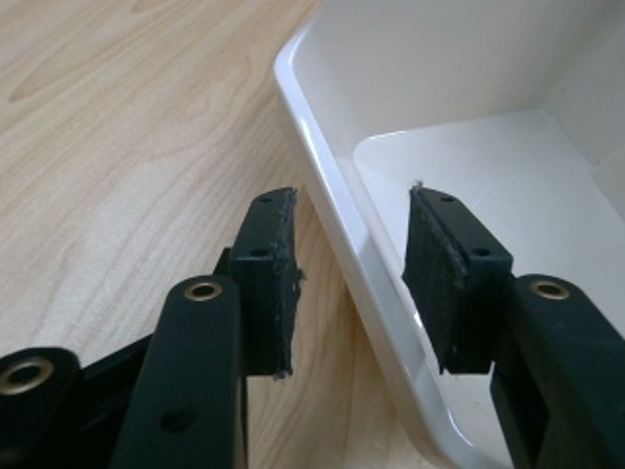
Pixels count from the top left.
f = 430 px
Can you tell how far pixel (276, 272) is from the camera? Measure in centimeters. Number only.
8.1

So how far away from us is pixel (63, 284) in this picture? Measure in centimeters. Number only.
14.7

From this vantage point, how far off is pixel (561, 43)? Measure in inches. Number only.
7.6

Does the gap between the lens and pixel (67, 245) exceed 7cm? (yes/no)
yes

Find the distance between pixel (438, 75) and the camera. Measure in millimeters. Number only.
187

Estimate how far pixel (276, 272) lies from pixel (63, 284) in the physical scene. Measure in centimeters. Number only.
10.3

